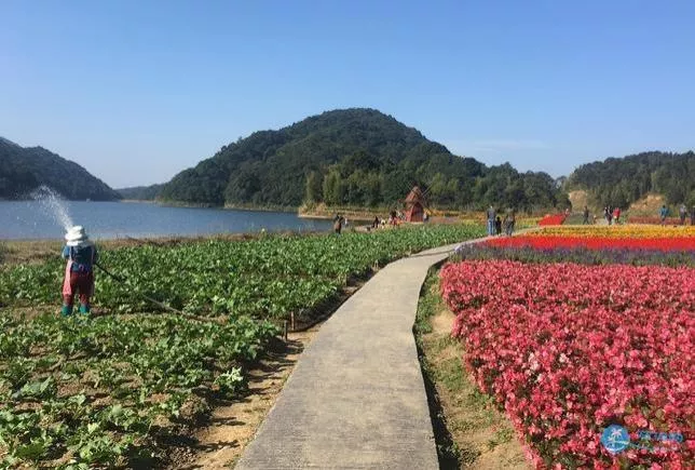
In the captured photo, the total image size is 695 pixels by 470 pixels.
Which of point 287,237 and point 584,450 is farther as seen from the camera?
point 287,237

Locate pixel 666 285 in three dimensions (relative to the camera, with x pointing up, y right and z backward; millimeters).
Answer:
(-1050, 6600, -11469)

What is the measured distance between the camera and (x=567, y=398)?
514cm

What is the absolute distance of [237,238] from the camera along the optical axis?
3014 centimetres

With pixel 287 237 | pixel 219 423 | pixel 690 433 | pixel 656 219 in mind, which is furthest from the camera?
pixel 656 219

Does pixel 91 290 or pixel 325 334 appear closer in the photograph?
pixel 325 334

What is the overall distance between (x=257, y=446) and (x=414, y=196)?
47.0 meters

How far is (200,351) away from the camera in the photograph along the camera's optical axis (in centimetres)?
755

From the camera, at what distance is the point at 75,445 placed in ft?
15.8

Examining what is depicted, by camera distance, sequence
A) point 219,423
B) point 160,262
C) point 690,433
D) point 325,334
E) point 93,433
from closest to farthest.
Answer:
point 690,433 < point 93,433 < point 219,423 < point 325,334 < point 160,262

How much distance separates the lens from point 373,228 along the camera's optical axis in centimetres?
4203

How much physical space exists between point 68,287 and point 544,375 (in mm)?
9145

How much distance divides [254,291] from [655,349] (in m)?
8.37

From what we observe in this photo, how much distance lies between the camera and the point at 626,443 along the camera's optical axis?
4180 mm

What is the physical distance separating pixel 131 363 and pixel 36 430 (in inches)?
82.2

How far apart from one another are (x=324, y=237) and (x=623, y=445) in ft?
86.2

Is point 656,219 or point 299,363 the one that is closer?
point 299,363

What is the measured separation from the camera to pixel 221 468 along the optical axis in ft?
16.0

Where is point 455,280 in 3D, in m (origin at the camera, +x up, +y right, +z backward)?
(-0.99, 2.36, -12.05)

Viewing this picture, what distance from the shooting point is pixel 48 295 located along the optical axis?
1289 cm

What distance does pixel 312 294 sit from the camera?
40.0 feet

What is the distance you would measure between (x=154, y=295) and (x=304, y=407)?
762 centimetres

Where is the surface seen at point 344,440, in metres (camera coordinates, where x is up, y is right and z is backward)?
(-1.91, -0.03, -5.15)
